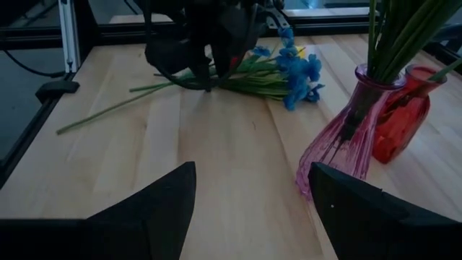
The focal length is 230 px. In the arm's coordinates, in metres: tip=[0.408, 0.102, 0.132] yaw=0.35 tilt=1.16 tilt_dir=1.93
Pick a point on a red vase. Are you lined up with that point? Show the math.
Red vase: pixel (405, 111)
Going straight down, the gripper lands: below the picture
Offset right in the picture ≈ 0.175 m
Offset up in the picture ≈ 0.132 m
Picture right, in the arm's axes = (cos(yaw), sin(yaw)) = (cos(0.35), sin(0.35)) = (0.939, 0.343)
Picture up, in the arm's axes = (-sin(yaw), cos(yaw)) = (-0.343, 0.939)
Move = offset right · picture right + offset up · picture up = 0.175 · (0.939, 0.343) + 0.132 · (-0.343, 0.939) = (0.119, 0.184) m
Target = tip + move = (0.408, 0.102) + (0.119, 0.184) = (0.527, 0.286) m
Distance to move = √(0.119² + 0.184²) = 0.219 m
Lined up (within 0.02 m)? 0.219 ≥ 0.02, so no
